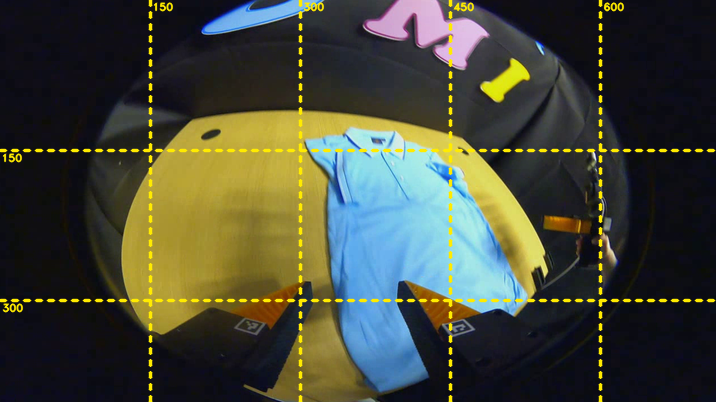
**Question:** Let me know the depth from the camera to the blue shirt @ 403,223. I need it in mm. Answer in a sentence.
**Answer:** It's about 281 millimeters away.

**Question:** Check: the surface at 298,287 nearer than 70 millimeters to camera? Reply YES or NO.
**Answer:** NO

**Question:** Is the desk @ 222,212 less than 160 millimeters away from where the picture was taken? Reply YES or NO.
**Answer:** NO

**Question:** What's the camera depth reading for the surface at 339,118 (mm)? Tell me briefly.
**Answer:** Depth: 479 millimeters.

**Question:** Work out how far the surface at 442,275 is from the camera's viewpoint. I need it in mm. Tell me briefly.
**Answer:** Approximately 231 millimeters.

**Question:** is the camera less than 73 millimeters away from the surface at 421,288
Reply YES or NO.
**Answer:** NO

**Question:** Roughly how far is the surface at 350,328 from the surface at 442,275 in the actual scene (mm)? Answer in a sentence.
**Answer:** They're about 160 millimeters apart.

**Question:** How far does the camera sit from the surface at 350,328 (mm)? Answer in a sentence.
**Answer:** The camera is 156 millimeters from the surface at 350,328.

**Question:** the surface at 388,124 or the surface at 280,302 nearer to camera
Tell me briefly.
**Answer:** Closer: the surface at 280,302

